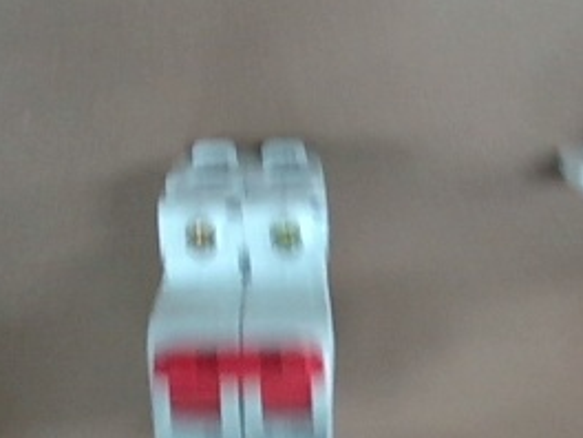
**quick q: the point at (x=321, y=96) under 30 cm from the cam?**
yes

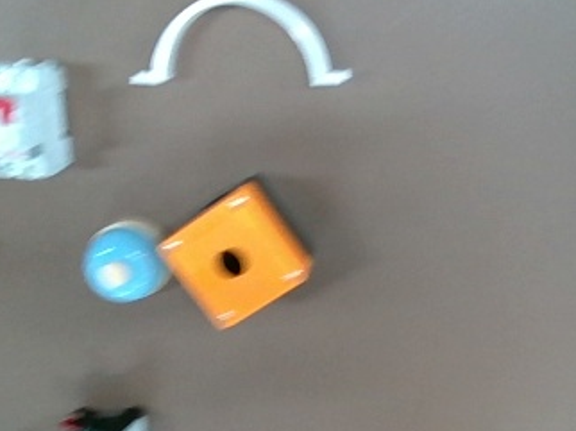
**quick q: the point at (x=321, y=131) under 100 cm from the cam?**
yes

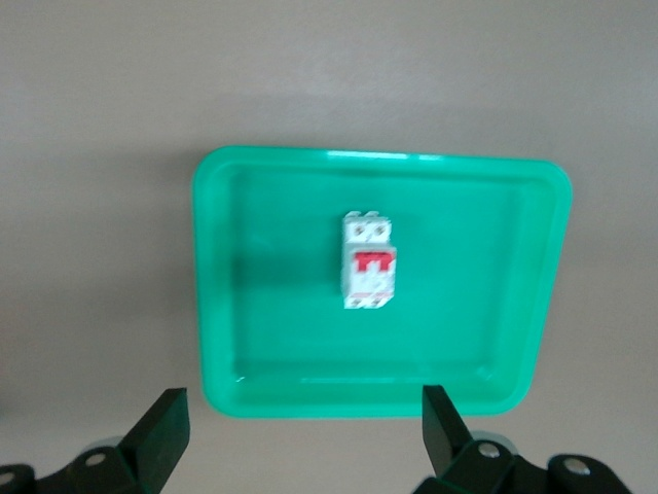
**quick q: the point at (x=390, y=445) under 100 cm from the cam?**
yes

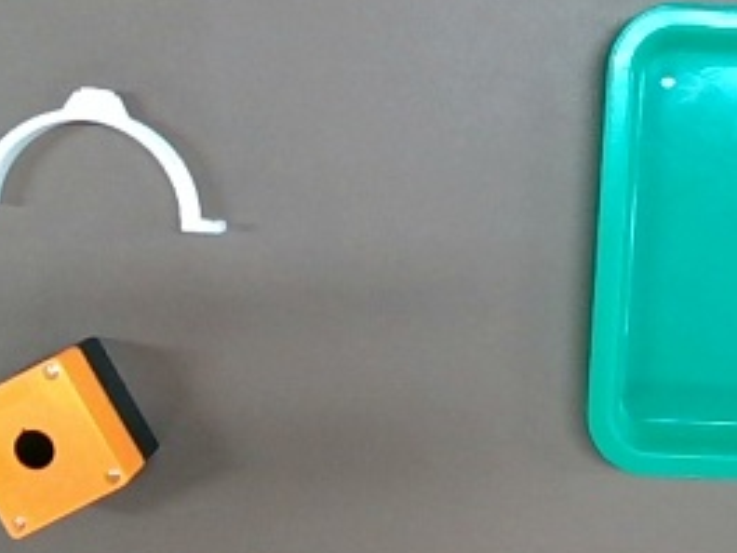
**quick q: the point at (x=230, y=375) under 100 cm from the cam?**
yes

